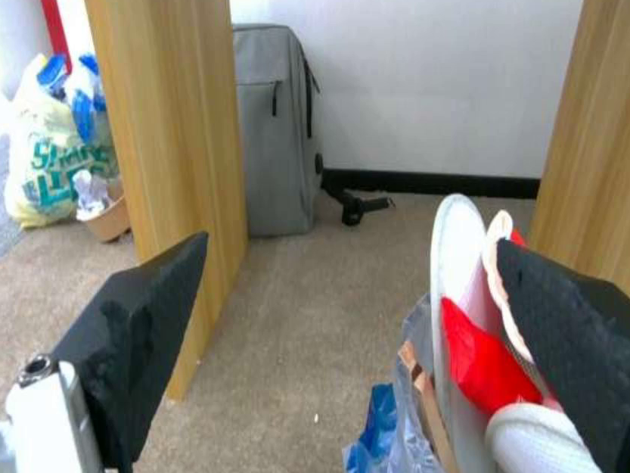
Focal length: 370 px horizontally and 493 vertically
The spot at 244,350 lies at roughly 65.8 cm from the camera.
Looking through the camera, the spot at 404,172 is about 108.0 cm away.
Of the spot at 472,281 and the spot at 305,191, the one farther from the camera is the spot at 305,191.
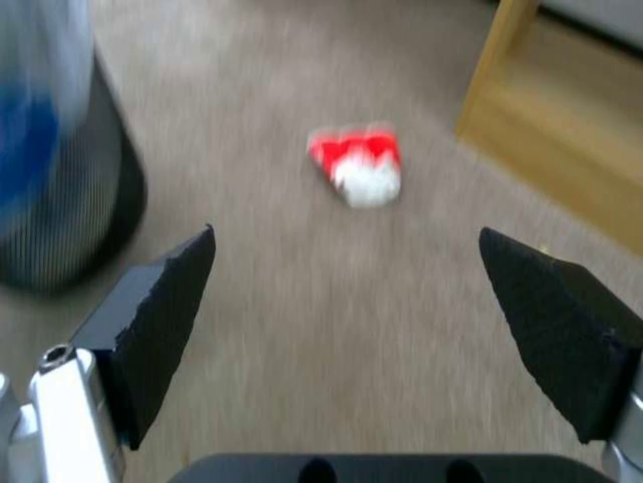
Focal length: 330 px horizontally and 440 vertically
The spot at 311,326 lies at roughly 44.3 cm from the camera.
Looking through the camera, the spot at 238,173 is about 57.7 cm away.
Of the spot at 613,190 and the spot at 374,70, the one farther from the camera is the spot at 374,70.
